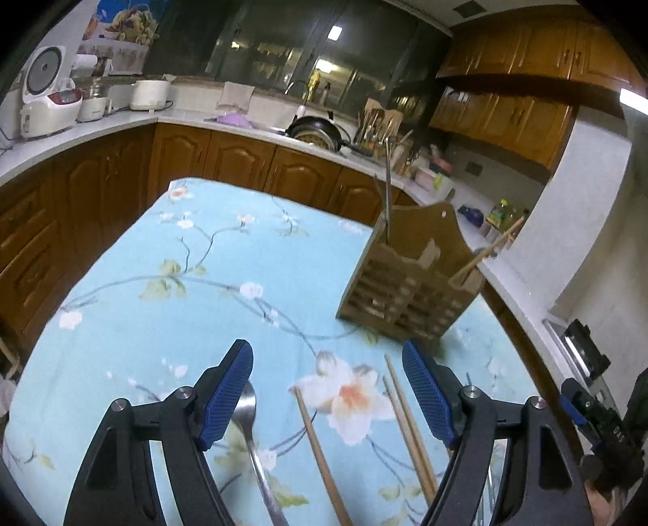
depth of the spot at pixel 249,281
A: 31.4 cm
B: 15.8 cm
A
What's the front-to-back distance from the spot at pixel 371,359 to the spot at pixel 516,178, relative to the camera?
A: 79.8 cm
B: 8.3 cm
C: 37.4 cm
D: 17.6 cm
A
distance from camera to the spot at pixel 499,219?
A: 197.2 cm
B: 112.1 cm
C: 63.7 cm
B
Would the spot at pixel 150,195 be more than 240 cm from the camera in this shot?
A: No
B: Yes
A
